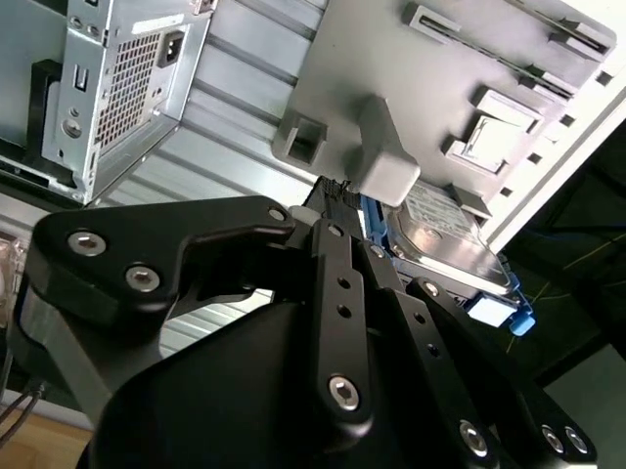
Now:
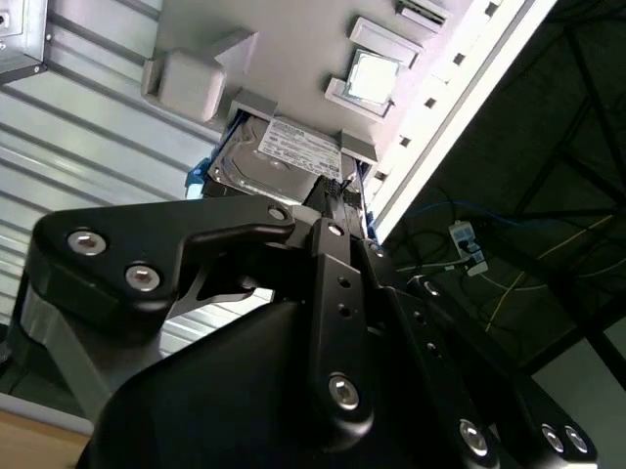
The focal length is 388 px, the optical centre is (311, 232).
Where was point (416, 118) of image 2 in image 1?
[521, 172]
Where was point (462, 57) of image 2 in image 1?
[571, 119]
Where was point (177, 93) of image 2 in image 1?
[379, 185]
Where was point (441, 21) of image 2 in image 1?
[568, 96]
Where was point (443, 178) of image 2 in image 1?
hidden
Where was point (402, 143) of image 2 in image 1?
[502, 192]
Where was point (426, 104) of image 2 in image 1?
[530, 158]
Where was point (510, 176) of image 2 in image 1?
hidden
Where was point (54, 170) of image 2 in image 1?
hidden
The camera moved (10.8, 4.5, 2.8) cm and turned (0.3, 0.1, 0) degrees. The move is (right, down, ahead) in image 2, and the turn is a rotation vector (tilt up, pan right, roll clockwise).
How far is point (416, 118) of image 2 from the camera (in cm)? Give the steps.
Match in image 1: (521, 172)
Lens distortion: small
Corrected for the turn = (521, 172) rotated by (-0.3, -0.1, 0) degrees = (520, 174)
Shift in x = 520 - 416 = 104 px
Pixels from centre = 520 - 311 = 209 px
Depth = (focal length · move right - pixels from centre · move ahead) / shift = (388 · 10.8 - 209 · 2.8) / 104 = (4190.4 - 585.2) / 104 = 3605.2 / 104 = 34.7 cm
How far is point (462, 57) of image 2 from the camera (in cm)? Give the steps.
Match in image 1: (571, 119)
Lens distortion: small
Corrected for the turn = (571, 119) rotated by (-0.3, -0.1, 0) degrees = (570, 121)
Shift in x = 570 - 462 = 108 px
Pixels from centre = 570 - 311 = 259 px
Depth = (focal length · move right - pixels from centre · move ahead) / shift = (388 · 10.8 - 259 · 2.8) / 108 = (4190.4 - 725.2) / 108 = 3465.2 / 108 = 32.1 cm
